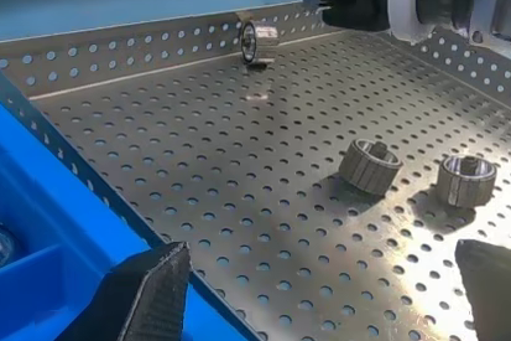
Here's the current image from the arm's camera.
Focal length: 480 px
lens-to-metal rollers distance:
11.6 in
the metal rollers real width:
1.3 in
